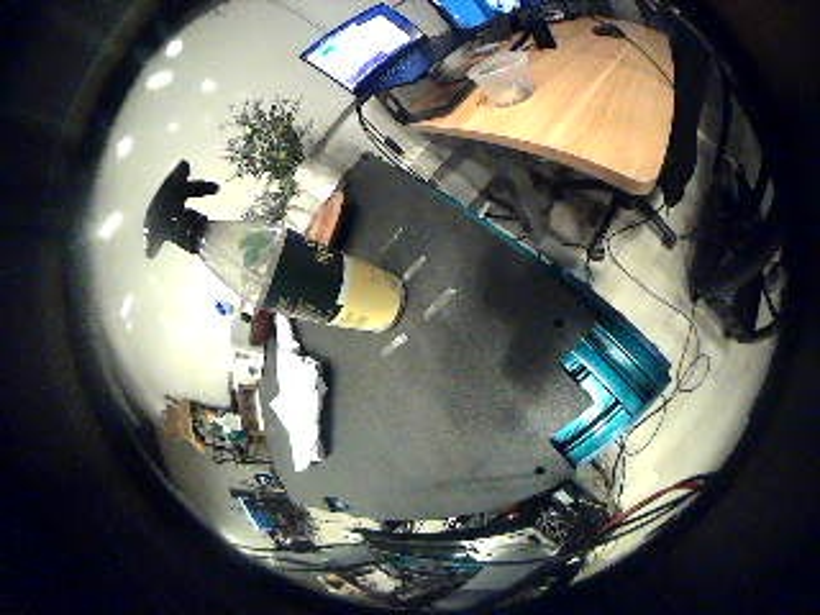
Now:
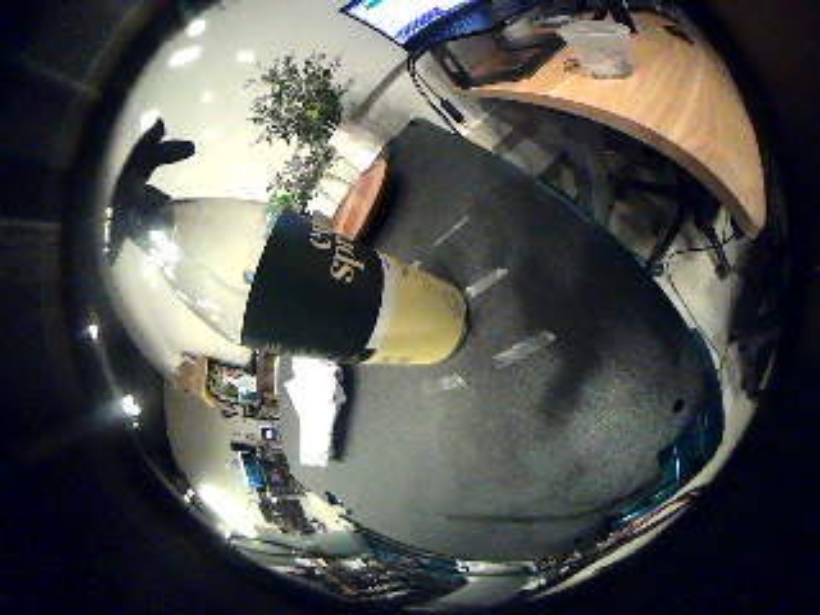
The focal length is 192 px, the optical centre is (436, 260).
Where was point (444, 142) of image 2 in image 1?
[387, 174]
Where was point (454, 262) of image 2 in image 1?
[394, 260]
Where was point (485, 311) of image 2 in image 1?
[416, 285]
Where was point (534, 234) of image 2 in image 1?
[440, 233]
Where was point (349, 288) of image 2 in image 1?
[326, 266]
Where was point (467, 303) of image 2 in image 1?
[403, 283]
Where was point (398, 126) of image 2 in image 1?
[351, 160]
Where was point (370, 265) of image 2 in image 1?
[336, 255]
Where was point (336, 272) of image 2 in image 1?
[319, 258]
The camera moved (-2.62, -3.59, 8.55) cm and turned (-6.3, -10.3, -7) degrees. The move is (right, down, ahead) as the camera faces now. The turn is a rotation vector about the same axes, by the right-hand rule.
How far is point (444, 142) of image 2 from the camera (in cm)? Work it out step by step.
In image 1: (387, 174)
Lens distortion: too large to triangulate
Estimated depth ≈ 31.2 cm
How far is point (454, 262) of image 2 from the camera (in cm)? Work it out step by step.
In image 1: (394, 260)
Lens distortion: small
Without the rotation = (394, 260) rotated by (6.3, 10.3, 7) degrees = (431, 236)
Shift in y = 236 - 262 = -26 px
Pixels from centre = 236 - 260 = -24 px
Depth = (focal length × move down - pixels from centre × move ahead) / shift = (192 × (-3.59) - (-24) × 8.55) / (-26) = (-689.28 - (-205.2)) / (-26) = -484.08 / (-26) = 18.6 cm
